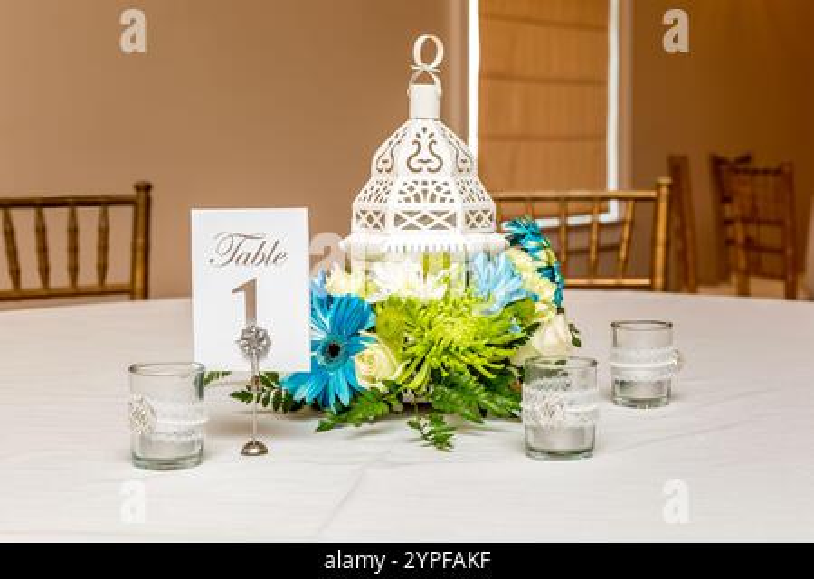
Please identify which of the wooden chiavari chair near (594, 232) and the floral centerpiece near (425, 294) is nearest the camera.
The floral centerpiece
How long is the metal card holder stand near (255, 353)?
0.15 metres
How broad is the glass votive candle holder near (167, 415)?
0.06 metres
The white lantern near (422, 190): how wide?
0.12 metres
